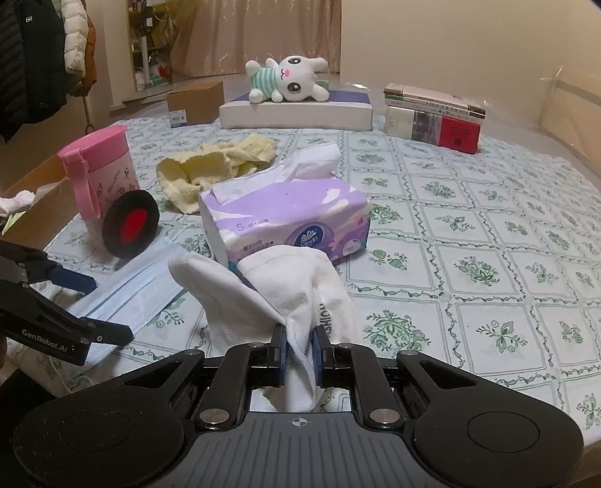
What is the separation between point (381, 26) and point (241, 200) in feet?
4.72

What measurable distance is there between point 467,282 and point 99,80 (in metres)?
2.14

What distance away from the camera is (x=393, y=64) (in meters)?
1.23

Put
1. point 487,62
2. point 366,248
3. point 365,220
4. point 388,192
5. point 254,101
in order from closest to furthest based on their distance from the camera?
point 365,220, point 366,248, point 388,192, point 254,101, point 487,62

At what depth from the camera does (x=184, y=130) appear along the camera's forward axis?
680mm

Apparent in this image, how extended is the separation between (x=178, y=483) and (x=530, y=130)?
1642 mm

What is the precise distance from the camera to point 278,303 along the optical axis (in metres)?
0.14

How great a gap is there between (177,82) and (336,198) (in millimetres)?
2278

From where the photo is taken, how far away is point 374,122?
674 mm

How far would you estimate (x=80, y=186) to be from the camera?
23.6 centimetres

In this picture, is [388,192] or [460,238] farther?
[388,192]

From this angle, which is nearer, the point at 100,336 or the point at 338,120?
the point at 100,336

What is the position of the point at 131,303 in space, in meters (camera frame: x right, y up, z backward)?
(-0.161, -0.055, -0.238)

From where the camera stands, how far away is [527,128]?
3.395 feet

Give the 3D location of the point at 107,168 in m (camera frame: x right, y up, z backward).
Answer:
(-0.206, 0.085, -0.256)

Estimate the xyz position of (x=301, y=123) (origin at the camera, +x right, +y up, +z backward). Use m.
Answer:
(0.003, 0.275, -0.623)

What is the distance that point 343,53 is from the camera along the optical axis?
123.4cm

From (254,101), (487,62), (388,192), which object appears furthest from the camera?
(487,62)

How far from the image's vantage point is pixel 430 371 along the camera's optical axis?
7.3cm

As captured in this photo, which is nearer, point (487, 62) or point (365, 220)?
point (365, 220)

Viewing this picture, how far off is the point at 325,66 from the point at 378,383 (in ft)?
2.37

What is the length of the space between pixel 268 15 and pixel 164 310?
2.31 meters

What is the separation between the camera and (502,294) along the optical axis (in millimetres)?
238
